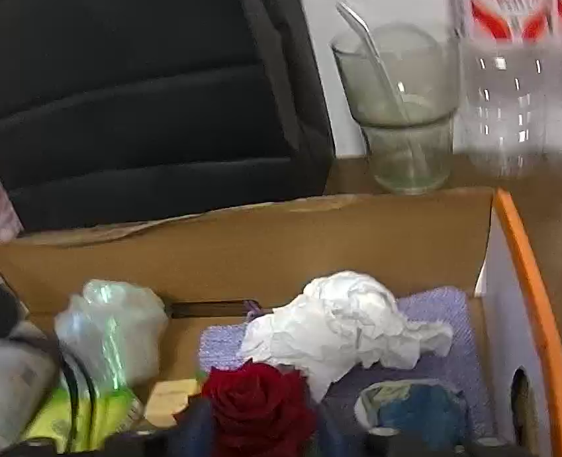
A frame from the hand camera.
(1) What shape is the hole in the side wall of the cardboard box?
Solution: Oval
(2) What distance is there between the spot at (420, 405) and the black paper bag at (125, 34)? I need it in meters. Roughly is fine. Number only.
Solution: 0.25
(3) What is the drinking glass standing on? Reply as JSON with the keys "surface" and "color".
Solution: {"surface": "table", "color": "brown"}
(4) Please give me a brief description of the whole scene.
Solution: An open cardboard box with an orange edge holds a mix of items, including a red flower, crumpled white paper, a purple cloth and a bundle of clear plastic. Behind it are a black chair, a glass with a straw-like stick in it and a clear plastic bottle with a red and white label.
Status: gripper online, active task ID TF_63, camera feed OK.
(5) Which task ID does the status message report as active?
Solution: TF_63
